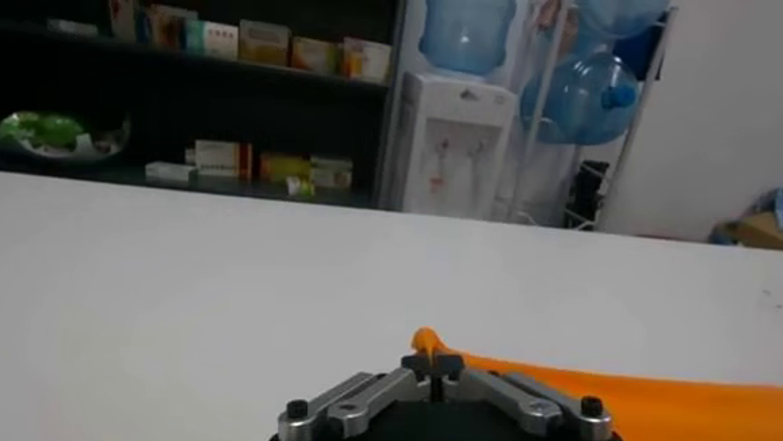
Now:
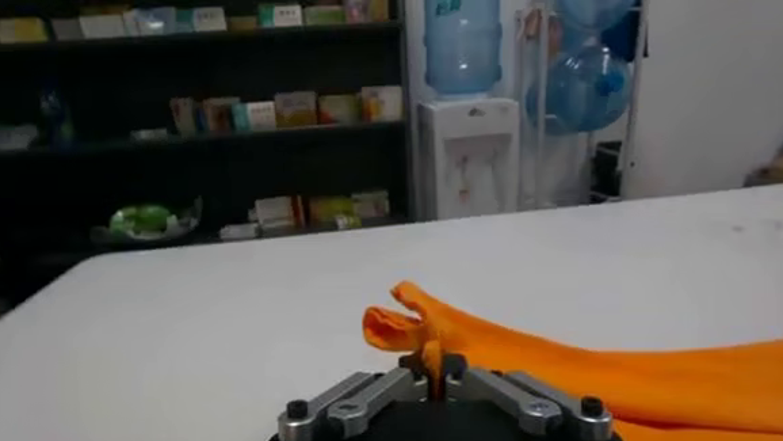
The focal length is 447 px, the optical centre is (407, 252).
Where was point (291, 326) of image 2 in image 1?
[128, 362]
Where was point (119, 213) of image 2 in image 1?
[15, 116]
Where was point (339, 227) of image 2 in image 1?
[291, 191]
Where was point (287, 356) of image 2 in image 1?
[86, 439]
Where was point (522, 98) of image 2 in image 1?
[519, 92]
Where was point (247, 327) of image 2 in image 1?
[40, 349]
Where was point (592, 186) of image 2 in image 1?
[568, 204]
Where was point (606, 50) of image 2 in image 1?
[618, 61]
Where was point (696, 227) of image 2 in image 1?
[753, 294]
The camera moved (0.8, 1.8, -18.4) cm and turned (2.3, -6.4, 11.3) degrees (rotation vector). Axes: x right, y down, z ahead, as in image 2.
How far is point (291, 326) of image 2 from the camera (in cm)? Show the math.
In image 1: (128, 362)
Lens distortion: small
Without the rotation = (128, 362) rotated by (-2.3, 6.4, -11.3) degrees = (217, 420)
Parallax in y = 420 - 326 = 94 px
Pixels from centre = 420 - 252 = 168 px
Depth = (focal length * move down - pixels from centre * move ahead) / parallax = (447 * 1.8 - 168 * (-18.4)) / 94 = (804.6 - (-3091.2)) / 94 = 3895.8 / 94 = 41.4 cm
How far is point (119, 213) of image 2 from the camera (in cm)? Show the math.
In image 1: (15, 116)
Lens distortion: small
Without the rotation = (15, 116) rotated by (-2.3, 6.4, -11.3) degrees = (83, 213)
Parallax in x = 83 - 119 = -36 px
Pixels from centre = 83 - 407 = -324 px
Depth = (focal length * move right - pixels from centre * move ahead) / parallax = (447 * 0.8 - (-324) * (-18.4)) / (-36) = (357.6 - 5961.6) / (-36) = -5604 / (-36) = 155.7 cm
